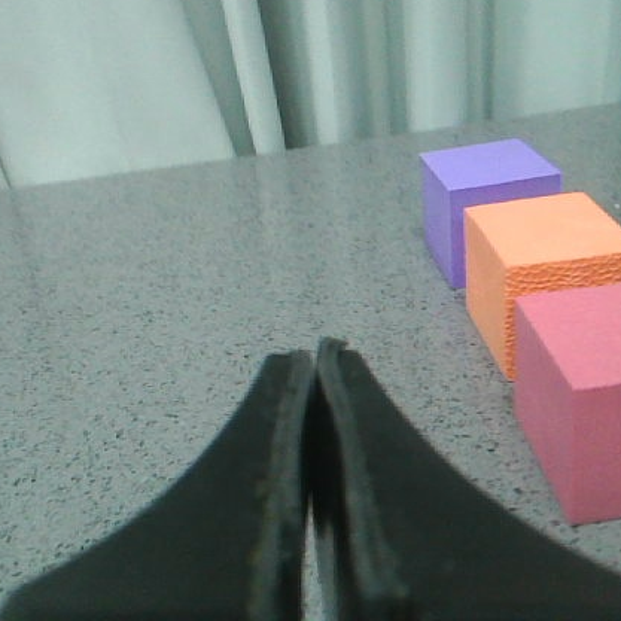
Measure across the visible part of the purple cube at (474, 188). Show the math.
True size ~ 7.8 cm
Edge pixels: (426, 237), (522, 141)
Size in the image = sqrt((522 - 426)**2 + (237 - 141)**2) = 136 px
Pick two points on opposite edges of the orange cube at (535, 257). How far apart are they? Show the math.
True size ~ 8.1 cm
Edge pixels: (468, 310), (599, 207)
Size in the image = sqrt((599 - 468)**2 + (310 - 207)**2) = 167 px
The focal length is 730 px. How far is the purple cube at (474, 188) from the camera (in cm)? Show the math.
Depth = focal length * true size / size in the image = 730 * 7.8 / 136 = 41.9 cm
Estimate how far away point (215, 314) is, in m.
0.408
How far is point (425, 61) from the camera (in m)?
0.629
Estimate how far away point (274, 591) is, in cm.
6.2
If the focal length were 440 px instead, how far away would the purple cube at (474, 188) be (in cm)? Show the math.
Depth = focal length * true size / size in the image = 440 * 7.8 / 136 = 25.2 cm
